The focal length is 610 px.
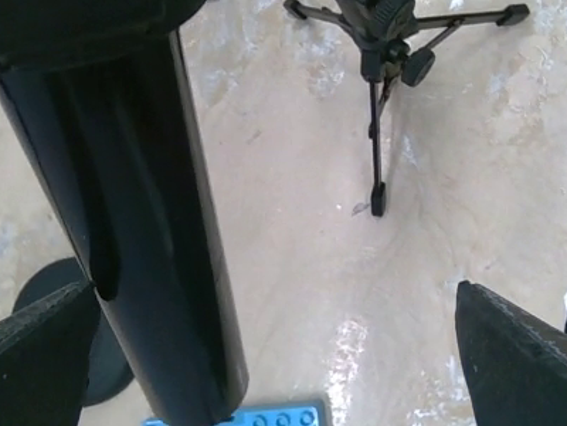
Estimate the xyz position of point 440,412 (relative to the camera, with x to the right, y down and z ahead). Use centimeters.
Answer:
(10.1, 12.8, 39.0)

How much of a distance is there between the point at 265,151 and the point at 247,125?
23 millimetres

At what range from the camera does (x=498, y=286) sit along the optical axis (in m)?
0.383

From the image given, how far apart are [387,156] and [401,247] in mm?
61

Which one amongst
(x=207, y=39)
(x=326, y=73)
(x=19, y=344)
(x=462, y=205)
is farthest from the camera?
(x=207, y=39)

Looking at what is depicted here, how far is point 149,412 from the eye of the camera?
44.7 centimetres

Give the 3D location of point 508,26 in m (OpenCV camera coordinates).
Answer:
(0.147, -0.122, 0.388)

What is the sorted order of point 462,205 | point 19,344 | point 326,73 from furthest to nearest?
1. point 326,73
2. point 462,205
3. point 19,344

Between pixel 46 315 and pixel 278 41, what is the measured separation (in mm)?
347

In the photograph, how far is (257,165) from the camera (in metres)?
0.434

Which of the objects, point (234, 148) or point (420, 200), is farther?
point (234, 148)

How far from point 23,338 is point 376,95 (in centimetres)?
32.0

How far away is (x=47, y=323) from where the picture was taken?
11.9cm

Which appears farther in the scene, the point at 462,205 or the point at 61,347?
the point at 462,205

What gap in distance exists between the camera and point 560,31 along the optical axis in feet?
1.240

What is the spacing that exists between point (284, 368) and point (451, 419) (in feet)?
0.376

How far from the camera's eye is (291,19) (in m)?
0.431

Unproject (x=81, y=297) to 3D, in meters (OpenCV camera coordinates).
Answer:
(-0.045, 0.019, 0.137)

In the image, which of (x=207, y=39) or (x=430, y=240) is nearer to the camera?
(x=430, y=240)

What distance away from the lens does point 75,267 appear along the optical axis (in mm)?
461

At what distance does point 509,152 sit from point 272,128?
0.161 m

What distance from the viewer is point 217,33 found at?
0.447 metres

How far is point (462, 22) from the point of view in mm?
378
